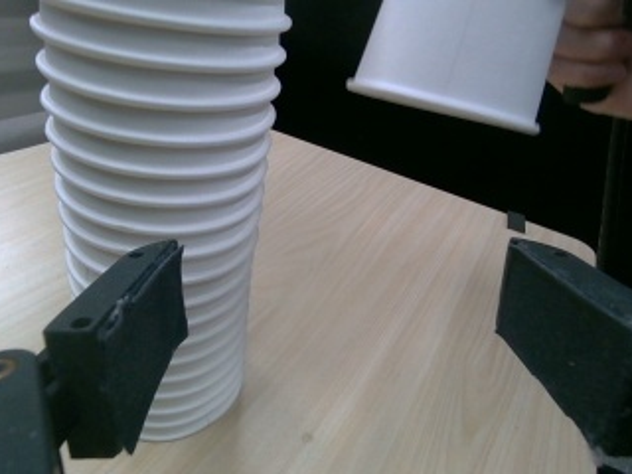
The z-distance from the camera to point x=544, y=401 is twenty-nine centimetres.
The camera is separated from point x=502, y=255 by forty-four centimetres.
The picture puts point x=441, y=228 at a depth of forty-seven centimetres.
The distance from the camera to point x=12, y=70 is one hundred thirty-nine centimetres.
